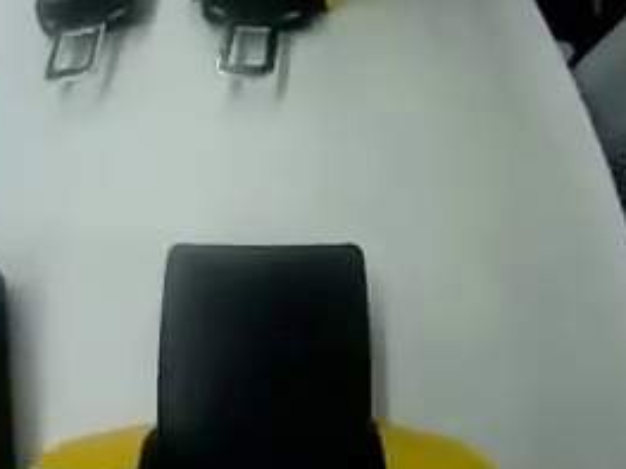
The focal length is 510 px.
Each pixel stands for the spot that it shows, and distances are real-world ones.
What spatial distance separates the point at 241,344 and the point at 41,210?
92mm

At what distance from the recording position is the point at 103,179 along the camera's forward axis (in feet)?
0.516

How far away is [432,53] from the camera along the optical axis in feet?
0.667

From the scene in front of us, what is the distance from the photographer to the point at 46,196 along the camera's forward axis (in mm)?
152

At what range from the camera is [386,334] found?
143 mm

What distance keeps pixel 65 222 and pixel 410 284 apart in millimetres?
110

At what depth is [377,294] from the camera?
0.488ft

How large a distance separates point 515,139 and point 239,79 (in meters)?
0.110

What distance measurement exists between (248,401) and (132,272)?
0.064 meters

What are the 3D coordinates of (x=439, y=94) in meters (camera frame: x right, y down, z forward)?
(0.051, -0.055, 0.191)

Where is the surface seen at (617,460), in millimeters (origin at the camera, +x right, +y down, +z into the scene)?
(98, 73, 128)

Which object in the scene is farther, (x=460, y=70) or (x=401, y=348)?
(x=460, y=70)

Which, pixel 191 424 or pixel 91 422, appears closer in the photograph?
pixel 191 424

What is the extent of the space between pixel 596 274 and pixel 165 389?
145 millimetres

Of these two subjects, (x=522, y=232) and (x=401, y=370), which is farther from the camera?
(x=522, y=232)

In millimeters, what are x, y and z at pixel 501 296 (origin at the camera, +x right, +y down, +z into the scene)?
(60, 20, 152)

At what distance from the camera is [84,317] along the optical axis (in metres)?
0.134

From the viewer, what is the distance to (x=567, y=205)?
0.564 feet

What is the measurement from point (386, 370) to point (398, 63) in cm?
12.4

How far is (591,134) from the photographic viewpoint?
0.628 ft

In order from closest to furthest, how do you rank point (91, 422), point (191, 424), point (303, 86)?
point (191, 424), point (91, 422), point (303, 86)

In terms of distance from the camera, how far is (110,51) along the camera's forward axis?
187mm

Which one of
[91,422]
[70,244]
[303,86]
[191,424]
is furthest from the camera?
[303,86]
